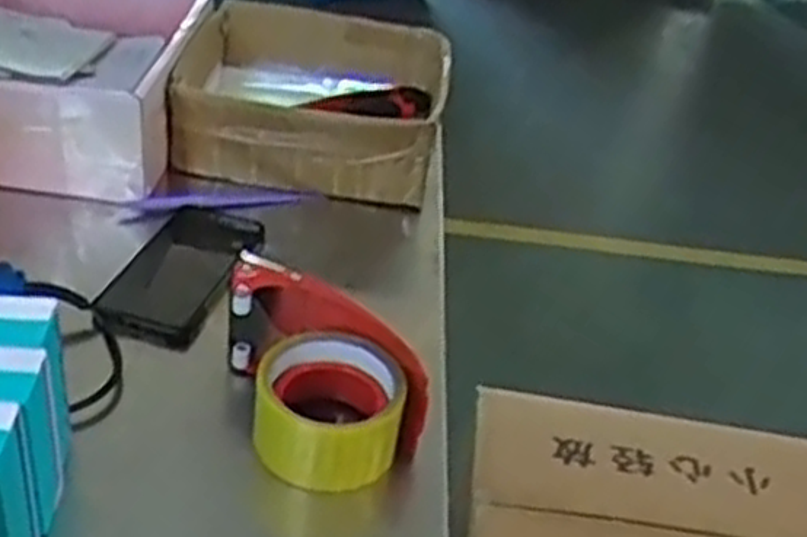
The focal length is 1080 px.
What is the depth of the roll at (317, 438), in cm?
67.2
